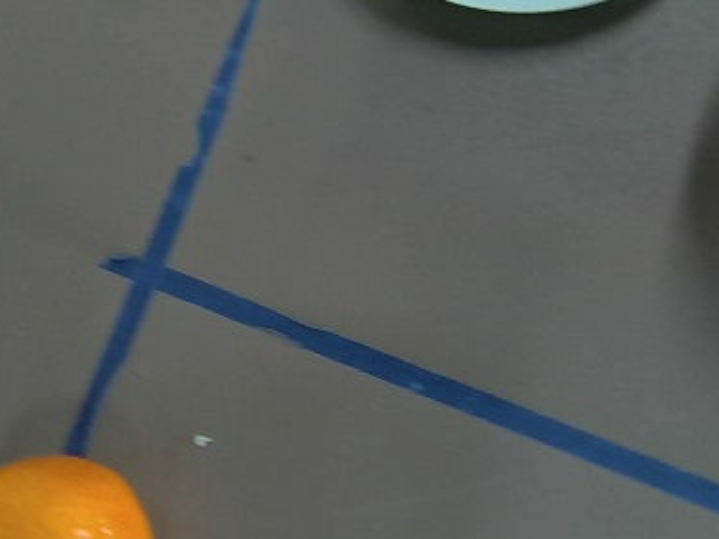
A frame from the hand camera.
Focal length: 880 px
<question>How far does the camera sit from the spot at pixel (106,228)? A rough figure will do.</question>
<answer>0.35 meters</answer>
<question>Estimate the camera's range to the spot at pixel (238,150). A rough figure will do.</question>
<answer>0.35 meters</answer>
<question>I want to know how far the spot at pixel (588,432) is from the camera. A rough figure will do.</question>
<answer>0.33 meters</answer>
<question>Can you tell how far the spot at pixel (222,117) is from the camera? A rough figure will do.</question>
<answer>0.35 meters</answer>
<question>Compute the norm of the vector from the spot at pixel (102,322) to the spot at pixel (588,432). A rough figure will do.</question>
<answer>0.19 meters</answer>
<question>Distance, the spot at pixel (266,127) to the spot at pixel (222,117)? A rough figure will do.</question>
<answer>0.02 meters</answer>
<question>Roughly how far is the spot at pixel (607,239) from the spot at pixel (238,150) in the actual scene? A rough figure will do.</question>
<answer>0.15 meters</answer>
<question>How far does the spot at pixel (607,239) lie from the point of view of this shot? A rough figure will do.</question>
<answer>0.34 meters</answer>
